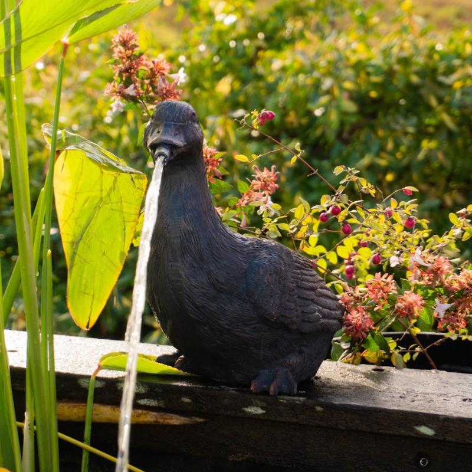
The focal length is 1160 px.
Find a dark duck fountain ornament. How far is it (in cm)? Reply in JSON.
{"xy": [229, 278], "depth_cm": 112.1}
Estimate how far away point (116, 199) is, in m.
1.178
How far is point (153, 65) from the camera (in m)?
1.298
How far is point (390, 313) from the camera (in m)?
1.304
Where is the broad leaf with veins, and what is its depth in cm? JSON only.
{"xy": [94, 220], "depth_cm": 117.8}
